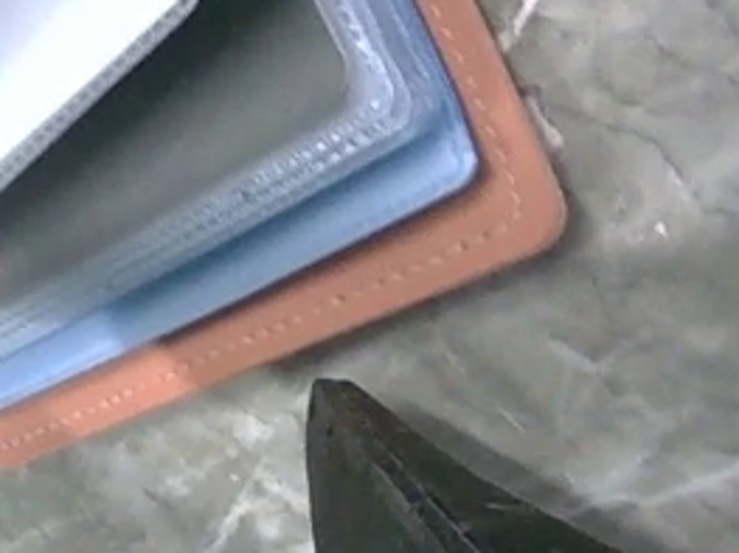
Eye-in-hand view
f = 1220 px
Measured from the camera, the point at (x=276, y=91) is 0.145 m away.
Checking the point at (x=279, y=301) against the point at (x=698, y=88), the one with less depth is the point at (x=698, y=88).
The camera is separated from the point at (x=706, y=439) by 0.148 m.
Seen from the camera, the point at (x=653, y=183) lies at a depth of 0.142 m.
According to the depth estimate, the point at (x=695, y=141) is 0.138 m from the camera.
